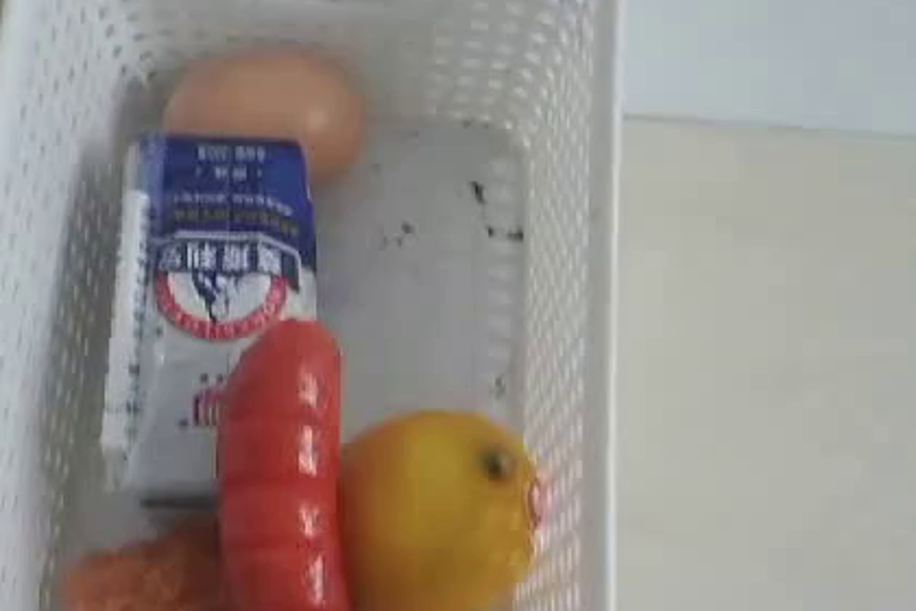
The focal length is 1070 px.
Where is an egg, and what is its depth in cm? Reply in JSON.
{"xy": [262, 103], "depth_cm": 30.1}
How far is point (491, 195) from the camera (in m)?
0.34
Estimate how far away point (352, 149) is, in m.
0.32
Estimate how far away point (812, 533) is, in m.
0.32
